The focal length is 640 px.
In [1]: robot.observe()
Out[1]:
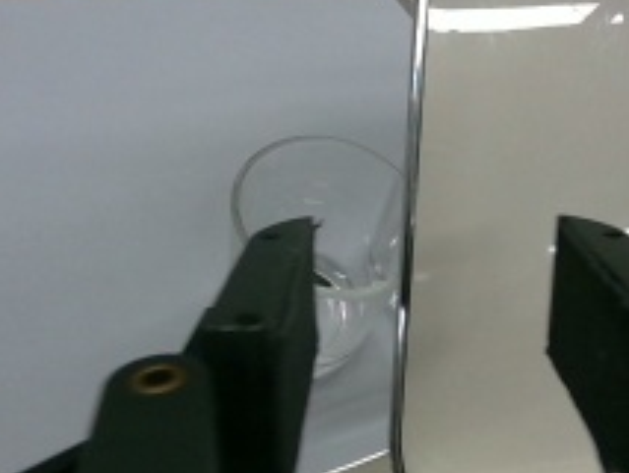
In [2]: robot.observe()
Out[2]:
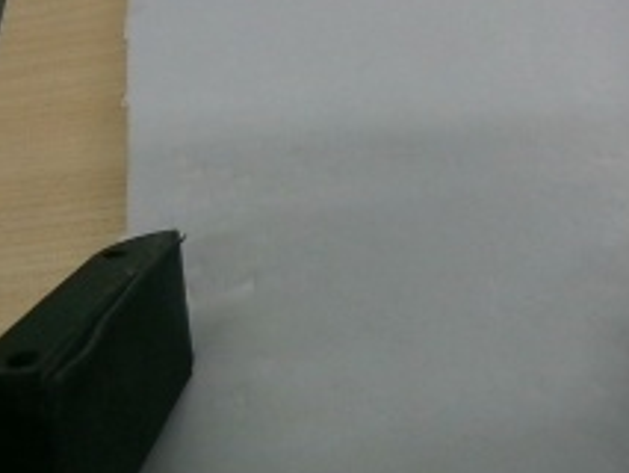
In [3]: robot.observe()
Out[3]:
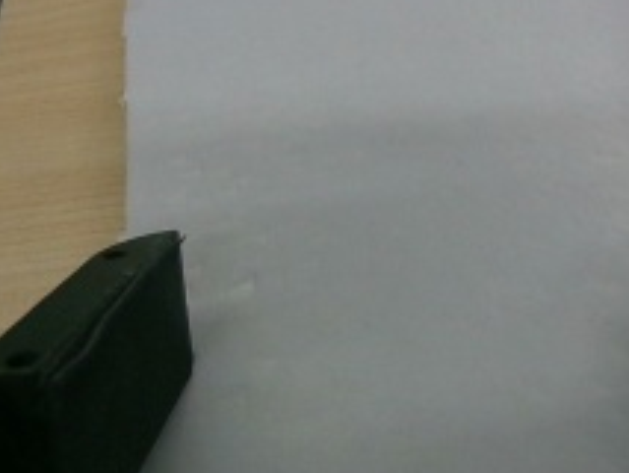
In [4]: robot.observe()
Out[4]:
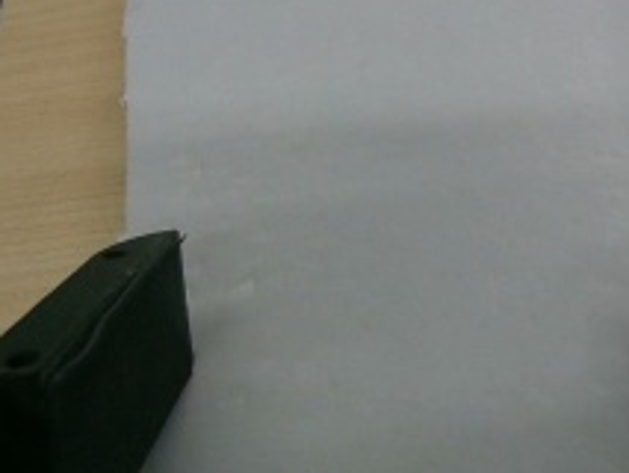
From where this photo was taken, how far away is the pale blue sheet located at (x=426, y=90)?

The pale blue sheet located at (x=426, y=90) sits 13.5cm from the camera.

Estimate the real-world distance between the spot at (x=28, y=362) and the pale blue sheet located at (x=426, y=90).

The estimated distance from the pale blue sheet located at (x=426, y=90) to the spot at (x=28, y=362) is 9.6cm.

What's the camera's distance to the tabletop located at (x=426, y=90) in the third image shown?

The estimated depth of the tabletop located at (x=426, y=90) in the third image shown from the camera is 13.5cm.

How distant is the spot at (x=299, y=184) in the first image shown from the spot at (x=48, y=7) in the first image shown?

A straight line from the spot at (x=48, y=7) in the first image shown to the spot at (x=299, y=184) in the first image shown would be 22.5cm long.

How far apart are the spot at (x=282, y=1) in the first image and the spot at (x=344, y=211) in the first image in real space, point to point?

The distance separating the spot at (x=282, y=1) in the first image and the spot at (x=344, y=211) in the first image is roughly 22.2cm.

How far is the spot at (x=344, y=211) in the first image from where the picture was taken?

The depth at the spot at (x=344, y=211) in the first image is 28.0cm.

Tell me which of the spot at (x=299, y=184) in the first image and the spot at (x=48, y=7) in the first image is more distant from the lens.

Of the spot at (x=299, y=184) in the first image and the spot at (x=48, y=7) in the first image, the camera is farther from the spot at (x=48, y=7) in the first image.

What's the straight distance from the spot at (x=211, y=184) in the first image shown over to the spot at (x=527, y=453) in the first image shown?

The 3D distance between the spot at (x=211, y=184) in the first image shown and the spot at (x=527, y=453) in the first image shown comes to 22.7cm.

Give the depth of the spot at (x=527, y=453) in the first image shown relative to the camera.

The estimated depth of the spot at (x=527, y=453) in the first image shown from the camera is 15.7cm.

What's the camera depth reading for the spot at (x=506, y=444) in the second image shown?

The depth of the spot at (x=506, y=444) in the second image shown is 9.4cm.

